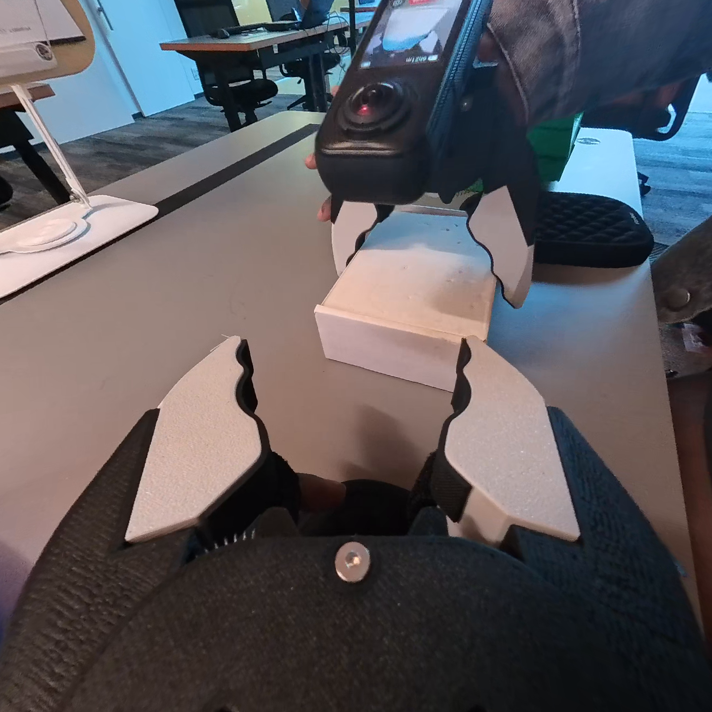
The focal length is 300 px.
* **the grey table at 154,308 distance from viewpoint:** 287 mm.
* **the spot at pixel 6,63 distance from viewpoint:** 286 mm.
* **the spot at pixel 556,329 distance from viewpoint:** 240 mm.
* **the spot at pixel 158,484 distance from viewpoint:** 66 mm.
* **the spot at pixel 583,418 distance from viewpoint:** 191 mm.
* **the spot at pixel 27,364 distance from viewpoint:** 249 mm.
